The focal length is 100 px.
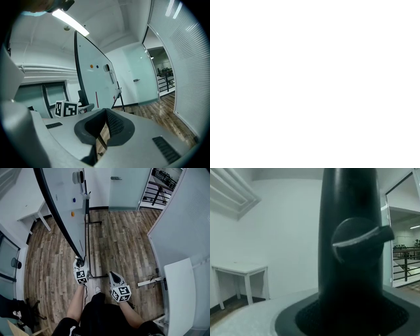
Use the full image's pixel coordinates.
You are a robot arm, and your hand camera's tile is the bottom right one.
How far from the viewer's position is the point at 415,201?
5.726ft

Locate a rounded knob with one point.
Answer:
(360,237)

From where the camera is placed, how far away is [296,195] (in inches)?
75.90

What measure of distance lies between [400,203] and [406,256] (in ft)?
4.952

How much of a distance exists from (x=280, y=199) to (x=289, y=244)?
0.935 m

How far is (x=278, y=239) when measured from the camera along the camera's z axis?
78.11 inches

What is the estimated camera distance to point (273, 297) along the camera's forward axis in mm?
2041

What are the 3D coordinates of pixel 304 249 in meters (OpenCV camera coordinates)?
(-0.186, -0.042, 1.933)

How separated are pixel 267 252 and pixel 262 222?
59.9cm

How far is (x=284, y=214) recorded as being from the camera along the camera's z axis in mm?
1961

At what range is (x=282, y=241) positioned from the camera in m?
1.976

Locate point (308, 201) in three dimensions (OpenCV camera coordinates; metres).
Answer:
(-0.175, -0.981, 1.901)

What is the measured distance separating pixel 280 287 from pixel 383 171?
3.528 metres

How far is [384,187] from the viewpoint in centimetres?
168.5

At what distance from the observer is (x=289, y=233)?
1.959 metres
